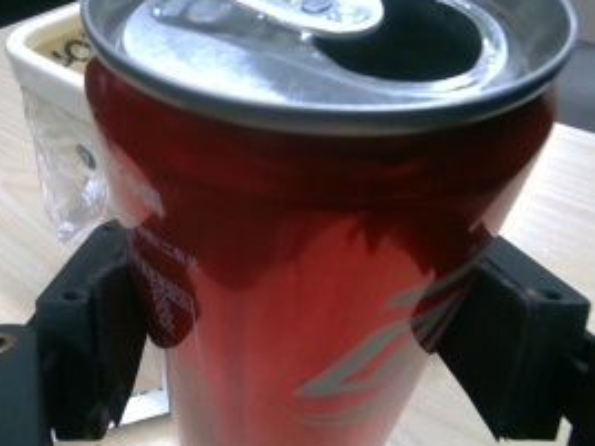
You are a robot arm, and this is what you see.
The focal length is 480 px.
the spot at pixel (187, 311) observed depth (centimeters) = 6.6
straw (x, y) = No straw visible.
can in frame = Yes.
